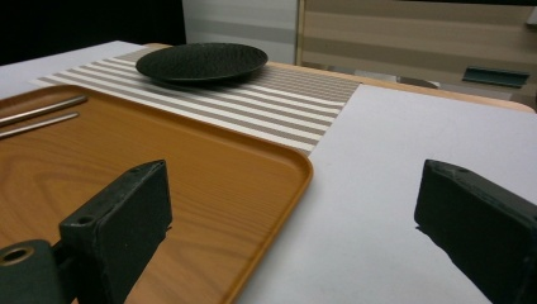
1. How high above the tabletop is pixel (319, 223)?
It's 0.000 m up.
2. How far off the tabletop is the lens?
It's 0.147 m up.
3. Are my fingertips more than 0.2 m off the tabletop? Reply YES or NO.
NO.
